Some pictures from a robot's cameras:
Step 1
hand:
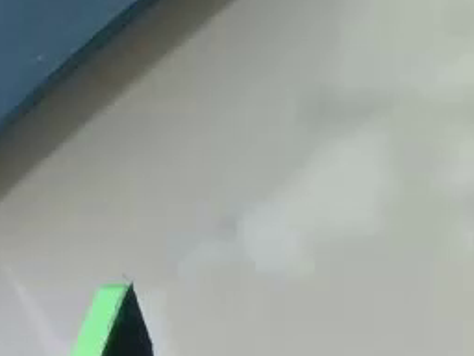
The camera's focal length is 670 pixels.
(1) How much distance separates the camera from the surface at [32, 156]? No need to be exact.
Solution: 28 centimeters.
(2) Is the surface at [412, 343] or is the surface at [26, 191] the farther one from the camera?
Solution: The surface at [26, 191].
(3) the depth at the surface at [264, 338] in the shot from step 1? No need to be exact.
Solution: 25 centimeters.
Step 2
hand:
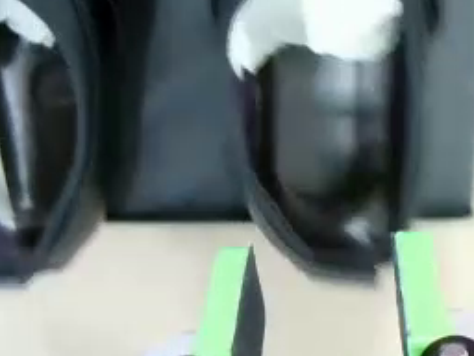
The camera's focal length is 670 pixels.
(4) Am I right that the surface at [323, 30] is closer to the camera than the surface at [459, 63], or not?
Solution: Yes.
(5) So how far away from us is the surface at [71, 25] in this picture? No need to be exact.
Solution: 20 centimeters.
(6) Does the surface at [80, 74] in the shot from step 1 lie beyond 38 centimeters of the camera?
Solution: No.
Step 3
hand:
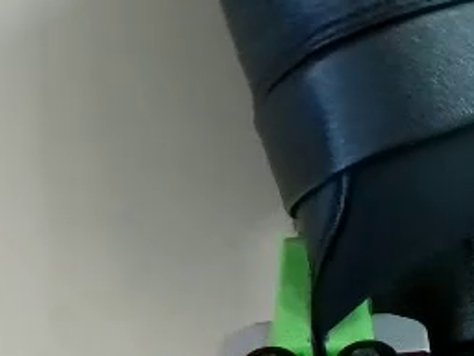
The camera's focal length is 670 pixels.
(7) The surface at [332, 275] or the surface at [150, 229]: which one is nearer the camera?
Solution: The surface at [332, 275].
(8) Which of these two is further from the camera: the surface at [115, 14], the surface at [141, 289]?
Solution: The surface at [141, 289].
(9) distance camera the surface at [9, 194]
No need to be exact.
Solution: 23 centimeters.
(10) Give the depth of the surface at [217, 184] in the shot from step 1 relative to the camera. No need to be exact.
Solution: 26 centimeters.
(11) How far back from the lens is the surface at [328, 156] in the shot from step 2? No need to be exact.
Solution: 25 centimeters.
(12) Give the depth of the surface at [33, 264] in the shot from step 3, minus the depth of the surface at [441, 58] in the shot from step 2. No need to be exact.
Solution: -4 centimeters.
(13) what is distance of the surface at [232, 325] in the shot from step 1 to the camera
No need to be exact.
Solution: 26 centimeters.
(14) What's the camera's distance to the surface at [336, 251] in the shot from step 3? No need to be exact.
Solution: 12 centimeters.
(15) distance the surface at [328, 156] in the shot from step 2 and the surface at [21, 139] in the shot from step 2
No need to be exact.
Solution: 12 centimeters.
